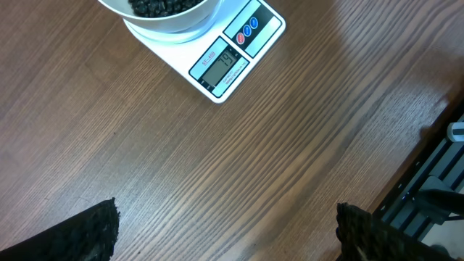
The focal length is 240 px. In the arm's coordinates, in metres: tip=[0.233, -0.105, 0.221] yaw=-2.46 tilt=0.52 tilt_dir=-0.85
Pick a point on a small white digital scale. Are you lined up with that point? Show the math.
Small white digital scale: at (213, 51)
Going straight down, the gripper lands at: (236, 166)
Error right in the picture ~ -0.033 m
Error up in the picture ~ 0.155 m
Picture right, in the arm's axes = (cos(yaw), sin(yaw)) = (cos(-2.46), sin(-2.46)) = (-0.777, -0.630)
Picture up, in the arm's axes = (-sin(yaw), cos(yaw)) = (0.630, -0.777)
Move = error right * picture right + error up * picture up = -0.033 * (-0.777, -0.630) + 0.155 * (0.630, -0.777) = (0.123, -0.100) m
Goal = tip + move = (0.233, -0.105) + (0.123, -0.100) = (0.356, -0.205) m
Distance to move = sqrt(0.123**2 + (-0.100)**2) = 0.159 m
Lined up (within 0.02 m)? 0.159 >= 0.02, so no
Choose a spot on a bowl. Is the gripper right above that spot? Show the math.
Bowl: at (172, 24)
Going straight down, the gripper lands at: (236, 166)
Error right in the picture ~ -0.070 m
Error up in the picture ~ 0.161 m
Picture right, in the arm's axes = (cos(yaw), sin(yaw)) = (cos(-2.46), sin(-2.46)) = (-0.777, -0.630)
Picture up, in the arm's axes = (-sin(yaw), cos(yaw)) = (0.630, -0.777)
Move = error right * picture right + error up * picture up = -0.070 * (-0.777, -0.630) + 0.161 * (0.630, -0.777) = (0.156, -0.081) m
Goal = tip + move = (0.233, -0.105) + (0.156, -0.081) = (0.389, -0.186) m
Distance to move = sqrt(0.156**2 + (-0.081)**2) = 0.176 m
Lined up (within 0.02 m)? 0.176 >= 0.02, so no
